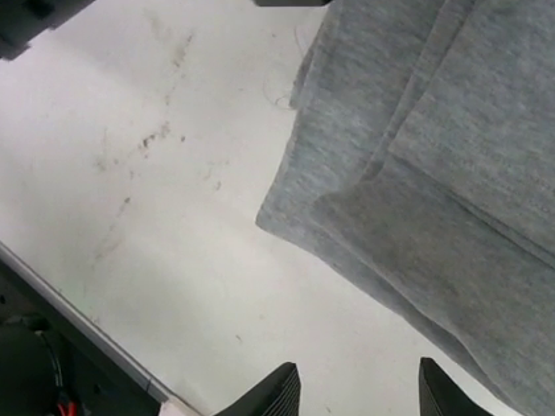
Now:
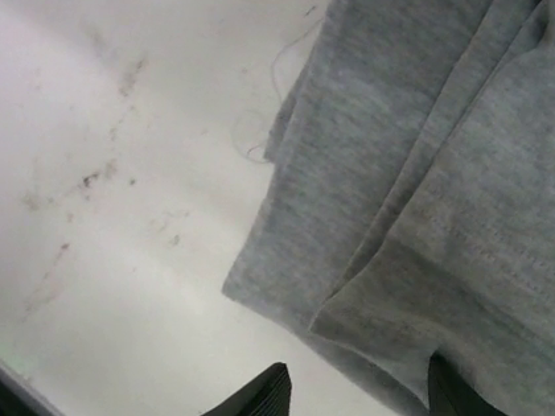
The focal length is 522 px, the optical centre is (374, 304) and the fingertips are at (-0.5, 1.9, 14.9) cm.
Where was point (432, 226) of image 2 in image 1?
[422, 141]
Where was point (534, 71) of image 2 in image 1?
[504, 8]
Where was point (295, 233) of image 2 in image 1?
[314, 166]
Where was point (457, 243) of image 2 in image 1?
[444, 156]
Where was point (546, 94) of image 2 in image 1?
[514, 25]
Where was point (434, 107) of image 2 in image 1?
[424, 47]
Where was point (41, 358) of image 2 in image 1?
[106, 299]
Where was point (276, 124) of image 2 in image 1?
[299, 75]
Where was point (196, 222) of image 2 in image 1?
[234, 167]
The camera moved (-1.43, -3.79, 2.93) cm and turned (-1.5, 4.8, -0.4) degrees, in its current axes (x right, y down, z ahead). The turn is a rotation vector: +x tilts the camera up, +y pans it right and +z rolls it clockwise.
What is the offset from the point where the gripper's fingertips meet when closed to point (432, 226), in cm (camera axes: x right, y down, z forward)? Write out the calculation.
Same point in image 1: (422, 141)
Lens distortion: small
Corrected for the turn = (422, 141) rotated by (1.5, -4.8, 0.4) degrees = (380, 127)
Disparity in y = 127 - 226 = -99 px
Pixels from centre = 127 - 304 = -177 px
Depth = (focal length * move down - pixels from centre * move ahead) / disparity = (522 * (-3.79) - (-177) * 2.93) / (-99) = (-1978.38 - (-518.61)) / (-99) = -1459.77 / (-99) = 14.7 cm
Right of the camera = (x - centre x) * depth / focal length = (432 - 374) * 14.7 / 522 = 1.6 cm
Down from the camera = (y - centre y) * depth / focal length = (226 - 304) * 14.7 / 522 = -2.2 cm
From the fingertips = (right, down, depth) - fingertips = (1.6, -2.2, 14.7) - (-0.5, 1.9, 14.9) = (2.1, -4.1, -0.2) cm
Between the fingers? no
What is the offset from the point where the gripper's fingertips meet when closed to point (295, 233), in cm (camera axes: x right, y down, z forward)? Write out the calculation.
Same point in image 1: (314, 166)
Lens distortion: small
Corrected for the turn = (314, 166) rotated by (1.5, -4.8, 0.4) degrees = (270, 149)
Disparity in y = 149 - 233 = -84 px
Pixels from centre = 149 - 304 = -155 px
Depth = (focal length * move down - pixels from centre * move ahead) / disparity = (522 * (-3.79) - (-155) * 2.93) / (-84) = (-1978.38 - (-454.15)) / (-84) = -1524.23 / (-84) = 18.1 cm
Right of the camera = (x - centre x) * depth / focal length = (295 - 374) * 18.1 / 522 = -2.7 cm
Down from the camera = (y - centre y) * depth / focal length = (233 - 304) * 18.1 / 522 = -2.5 cm
From the fingertips = (right, down, depth) - fingertips = (-2.7, -2.5, 18.1) - (-0.5, 1.9, 14.9) = (-2.2, -4.4, 3.2) cm
Between the fingers? no
